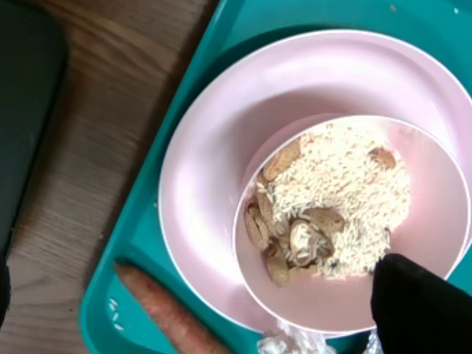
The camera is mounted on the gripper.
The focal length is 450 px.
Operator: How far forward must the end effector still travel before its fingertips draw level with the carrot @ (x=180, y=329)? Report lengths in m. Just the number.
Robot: 0.113
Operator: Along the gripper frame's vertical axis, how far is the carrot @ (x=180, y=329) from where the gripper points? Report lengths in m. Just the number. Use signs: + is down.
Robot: 0.163
